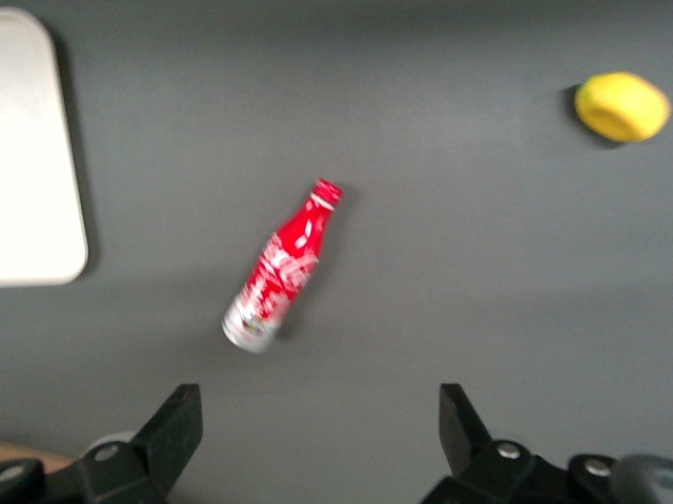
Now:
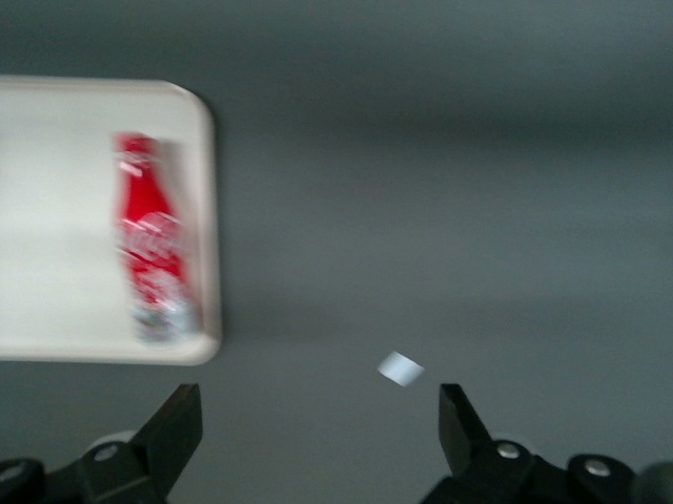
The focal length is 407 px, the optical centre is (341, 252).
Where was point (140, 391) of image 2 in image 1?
[48, 315]
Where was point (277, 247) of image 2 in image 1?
[154, 161]
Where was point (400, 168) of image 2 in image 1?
[256, 71]
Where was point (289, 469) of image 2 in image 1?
[200, 381]
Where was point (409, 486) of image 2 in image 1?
[318, 388]
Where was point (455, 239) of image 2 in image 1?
[321, 134]
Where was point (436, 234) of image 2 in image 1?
[302, 131]
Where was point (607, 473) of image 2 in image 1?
on the gripper
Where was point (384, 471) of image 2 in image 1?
[292, 376]
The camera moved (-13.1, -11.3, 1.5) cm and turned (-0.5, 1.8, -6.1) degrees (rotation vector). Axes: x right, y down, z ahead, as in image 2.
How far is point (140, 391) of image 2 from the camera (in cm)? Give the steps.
Same point in image 1: (48, 315)
Lens distortion: small
Without the rotation = (48, 315) rotated by (0.5, -1.8, 6.1) degrees = (23, 280)
Disparity in x = 23 − 140 = -117 px
Pixels from centre = 23 − 341 = -318 px
Depth = (focal length × move right − pixels from centre × move ahead) / disparity = (407 × (-13.1) − (-318) × 1.5) / (-117) = (-5331.7 − (-477)) / (-117) = -4854.7 / (-117) = 41.5 cm
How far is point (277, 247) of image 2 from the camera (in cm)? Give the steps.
Same point in image 1: (154, 161)
Lens distortion: small
Without the rotation = (154, 161) rotated by (0.5, -1.8, 6.1) degrees = (149, 136)
Disparity in x = 149 − 277 = -128 px
Pixels from centre = 149 − 341 = -192 px
Depth = (focal length × move right − pixels from centre × move ahead) / disparity = (407 × (-13.1) − (-192) × 1.5) / (-128) = (-5331.7 − (-288)) / (-128) = -5043.7 / (-128) = 39.4 cm
